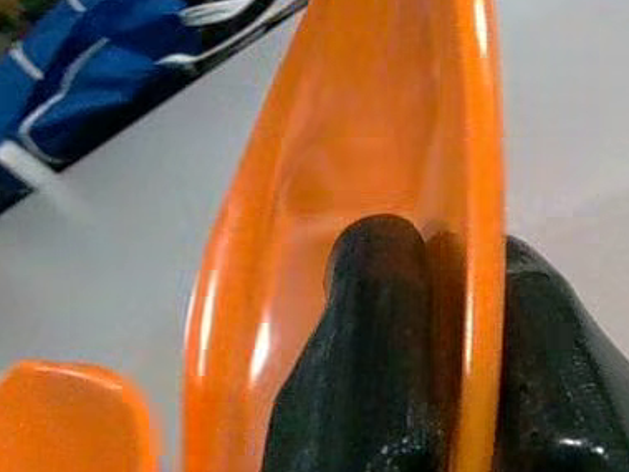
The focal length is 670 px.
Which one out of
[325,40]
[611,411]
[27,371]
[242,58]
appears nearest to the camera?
[611,411]

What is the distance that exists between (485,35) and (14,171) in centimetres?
76.3

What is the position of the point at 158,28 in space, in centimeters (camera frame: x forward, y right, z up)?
(75.6, -17.2, 22.9)

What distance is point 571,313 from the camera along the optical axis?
69mm

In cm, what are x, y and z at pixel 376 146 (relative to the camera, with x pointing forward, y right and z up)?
(15.1, 1.4, 2.0)

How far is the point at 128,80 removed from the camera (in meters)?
0.752

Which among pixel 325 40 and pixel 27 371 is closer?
pixel 325 40

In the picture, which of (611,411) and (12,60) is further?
(12,60)

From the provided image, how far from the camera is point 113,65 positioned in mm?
752

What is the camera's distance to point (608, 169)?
225 mm

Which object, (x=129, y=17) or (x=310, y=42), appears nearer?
(x=310, y=42)

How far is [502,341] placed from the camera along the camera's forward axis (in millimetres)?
68

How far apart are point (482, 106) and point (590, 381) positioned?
0.030 m

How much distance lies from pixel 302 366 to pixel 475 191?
0.026 meters

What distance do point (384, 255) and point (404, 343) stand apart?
0.61 inches

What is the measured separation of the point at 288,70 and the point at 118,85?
60.6 cm

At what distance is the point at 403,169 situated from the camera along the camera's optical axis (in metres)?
0.134

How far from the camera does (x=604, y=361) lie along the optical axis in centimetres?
6.4

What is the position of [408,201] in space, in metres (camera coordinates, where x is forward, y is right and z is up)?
(0.129, 0.018, 0.007)

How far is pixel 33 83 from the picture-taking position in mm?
734

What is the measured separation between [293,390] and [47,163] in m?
0.760

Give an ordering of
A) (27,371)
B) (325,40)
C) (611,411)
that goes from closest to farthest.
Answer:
(611,411) → (325,40) → (27,371)

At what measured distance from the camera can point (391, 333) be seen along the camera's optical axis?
68 mm
